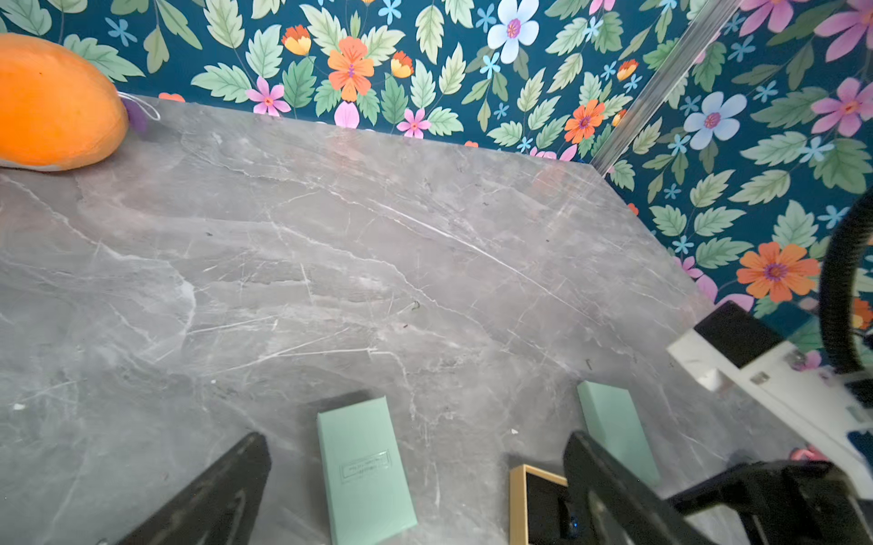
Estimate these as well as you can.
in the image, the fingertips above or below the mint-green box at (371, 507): Above.
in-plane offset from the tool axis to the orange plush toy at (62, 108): Left by 12.3 inches and up by 3.5 inches.
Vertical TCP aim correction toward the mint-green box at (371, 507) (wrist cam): Down.
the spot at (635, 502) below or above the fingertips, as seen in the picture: Below.
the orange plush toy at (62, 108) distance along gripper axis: 9.3 inches.
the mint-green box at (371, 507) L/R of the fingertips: Left.
